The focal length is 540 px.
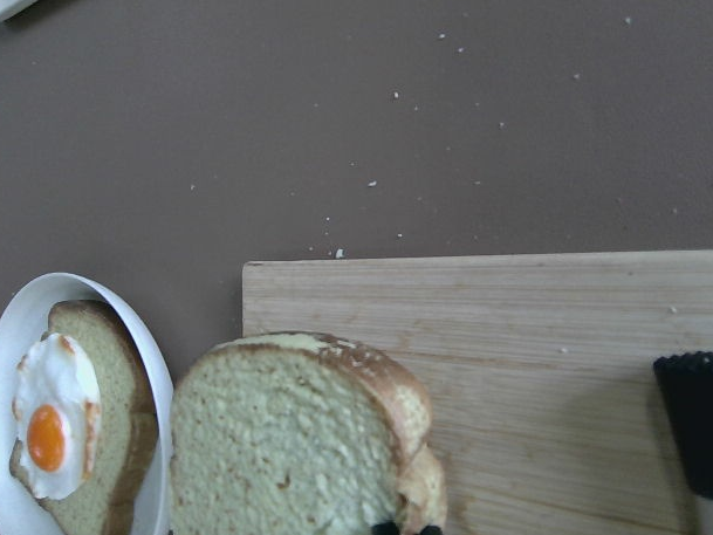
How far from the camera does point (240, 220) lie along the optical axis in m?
0.314

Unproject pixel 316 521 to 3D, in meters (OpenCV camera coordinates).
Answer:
(-0.012, 0.076, 0.164)

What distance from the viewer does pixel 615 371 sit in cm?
18.8

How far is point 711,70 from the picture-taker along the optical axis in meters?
0.188

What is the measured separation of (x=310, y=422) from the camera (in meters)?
0.165

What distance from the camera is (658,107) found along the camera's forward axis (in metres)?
0.197

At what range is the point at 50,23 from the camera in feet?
1.443

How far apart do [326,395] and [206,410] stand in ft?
0.187

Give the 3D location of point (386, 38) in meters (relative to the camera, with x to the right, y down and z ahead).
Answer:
(0.015, -0.112, 0.262)

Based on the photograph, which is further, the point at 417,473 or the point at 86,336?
the point at 86,336

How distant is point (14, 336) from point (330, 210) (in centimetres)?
25.9

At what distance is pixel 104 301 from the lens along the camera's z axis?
354mm

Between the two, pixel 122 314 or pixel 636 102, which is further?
pixel 122 314

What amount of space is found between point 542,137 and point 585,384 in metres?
0.099

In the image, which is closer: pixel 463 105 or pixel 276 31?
pixel 463 105

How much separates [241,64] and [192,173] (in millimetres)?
73

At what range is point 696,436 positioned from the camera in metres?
0.166

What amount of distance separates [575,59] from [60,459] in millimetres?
363

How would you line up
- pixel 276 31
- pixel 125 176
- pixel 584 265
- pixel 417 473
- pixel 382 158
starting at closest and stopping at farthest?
pixel 417 473, pixel 584 265, pixel 382 158, pixel 276 31, pixel 125 176

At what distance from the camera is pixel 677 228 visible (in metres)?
0.192

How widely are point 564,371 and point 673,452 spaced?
41 mm

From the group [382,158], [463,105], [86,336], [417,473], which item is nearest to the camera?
[417,473]

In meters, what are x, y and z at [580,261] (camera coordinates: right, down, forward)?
(0.081, -0.002, 0.196)
